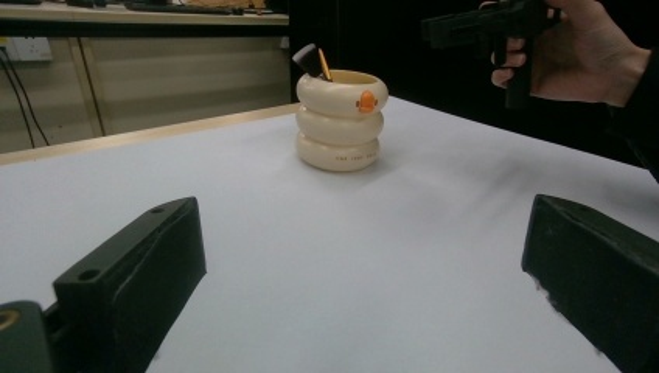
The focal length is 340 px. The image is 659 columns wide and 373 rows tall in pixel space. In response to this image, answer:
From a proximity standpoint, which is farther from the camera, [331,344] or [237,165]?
[237,165]

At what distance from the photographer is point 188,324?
19.6 centimetres

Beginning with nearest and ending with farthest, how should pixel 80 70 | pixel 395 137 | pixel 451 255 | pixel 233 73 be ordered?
pixel 451 255
pixel 395 137
pixel 80 70
pixel 233 73

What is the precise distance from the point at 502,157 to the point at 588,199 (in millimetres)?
117

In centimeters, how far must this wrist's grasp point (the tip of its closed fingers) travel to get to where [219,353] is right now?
12.9

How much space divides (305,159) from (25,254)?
0.839 feet

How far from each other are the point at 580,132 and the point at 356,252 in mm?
825

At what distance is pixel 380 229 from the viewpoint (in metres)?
0.294

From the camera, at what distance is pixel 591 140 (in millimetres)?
798

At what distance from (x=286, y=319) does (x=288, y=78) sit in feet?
6.182

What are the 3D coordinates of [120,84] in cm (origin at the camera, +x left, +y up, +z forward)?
(82.4, 40.3, 132.5)

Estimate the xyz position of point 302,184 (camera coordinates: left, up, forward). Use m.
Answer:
(0.027, 0.002, 0.354)

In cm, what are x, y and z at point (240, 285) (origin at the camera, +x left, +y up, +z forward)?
(5.9, -6.6, 22.5)

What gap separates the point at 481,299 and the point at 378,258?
76 mm

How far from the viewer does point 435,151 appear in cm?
46.7

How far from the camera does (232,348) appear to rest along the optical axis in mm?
184

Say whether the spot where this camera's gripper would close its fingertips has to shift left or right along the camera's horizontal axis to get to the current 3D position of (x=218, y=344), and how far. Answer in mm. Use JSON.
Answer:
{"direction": "left", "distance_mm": 71}

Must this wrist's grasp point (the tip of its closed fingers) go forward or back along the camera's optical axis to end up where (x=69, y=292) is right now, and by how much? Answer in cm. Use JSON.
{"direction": "back", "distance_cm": 5.9}

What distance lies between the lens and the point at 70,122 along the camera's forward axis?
124.2 centimetres

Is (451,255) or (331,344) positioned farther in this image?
(451,255)

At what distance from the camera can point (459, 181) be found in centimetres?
39.2

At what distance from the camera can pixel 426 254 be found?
0.269 meters

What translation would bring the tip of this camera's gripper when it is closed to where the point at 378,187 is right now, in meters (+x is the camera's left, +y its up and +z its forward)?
(-0.044, 0.005, 0.251)

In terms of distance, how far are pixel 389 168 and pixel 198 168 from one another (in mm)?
218

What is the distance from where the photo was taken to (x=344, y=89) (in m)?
0.339

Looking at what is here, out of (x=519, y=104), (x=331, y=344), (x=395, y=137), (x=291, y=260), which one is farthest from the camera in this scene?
(x=395, y=137)

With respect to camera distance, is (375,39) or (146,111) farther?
(146,111)
